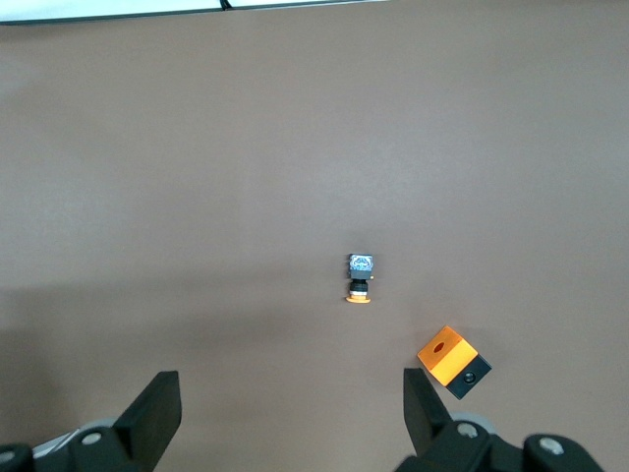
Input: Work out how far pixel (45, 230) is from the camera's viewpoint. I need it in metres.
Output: roughly 0.626 m
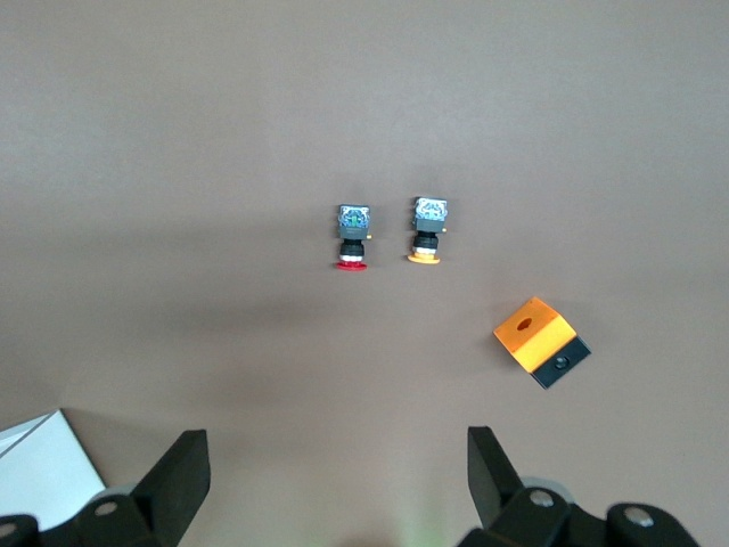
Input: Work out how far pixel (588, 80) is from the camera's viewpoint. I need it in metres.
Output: roughly 0.503 m
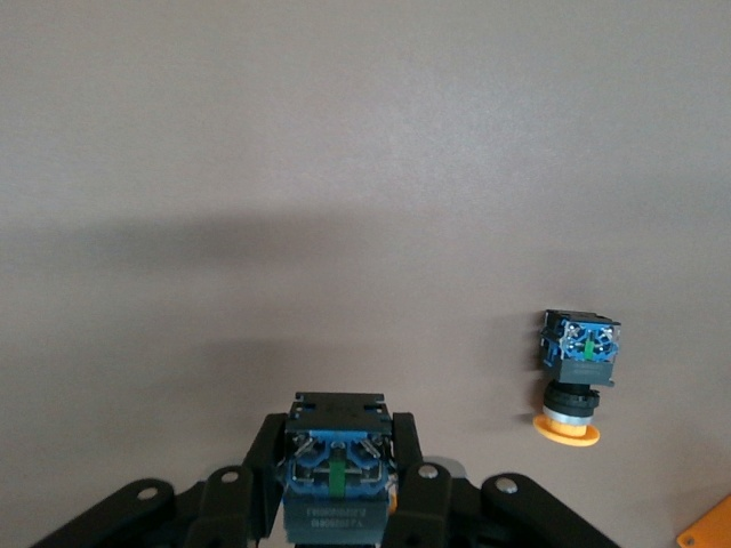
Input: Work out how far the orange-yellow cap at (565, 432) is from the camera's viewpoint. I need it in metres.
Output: roughly 0.266 m
